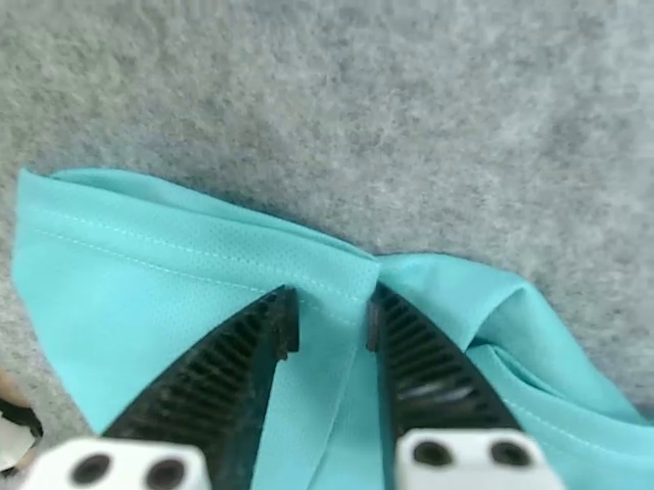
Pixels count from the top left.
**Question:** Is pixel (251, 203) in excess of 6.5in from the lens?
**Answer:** No.

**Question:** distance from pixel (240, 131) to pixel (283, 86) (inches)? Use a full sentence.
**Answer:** Between pixel (240, 131) and pixel (283, 86), the distance is 0.7in.

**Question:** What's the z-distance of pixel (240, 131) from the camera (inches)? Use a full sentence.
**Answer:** The depth of pixel (240, 131) is 4.7in.

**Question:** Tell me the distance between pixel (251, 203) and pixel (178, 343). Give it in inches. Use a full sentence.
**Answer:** The real-world distance between pixel (251, 203) and pixel (178, 343) is approximately 2.1in.

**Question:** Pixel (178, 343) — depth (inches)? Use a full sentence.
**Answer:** The distance from the camera to pixel (178, 343) is 5.8in.

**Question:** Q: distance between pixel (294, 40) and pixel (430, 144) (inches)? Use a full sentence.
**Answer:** Measured in 3D, the distance from pixel (294, 40) to pixel (430, 144) is 1.6in.

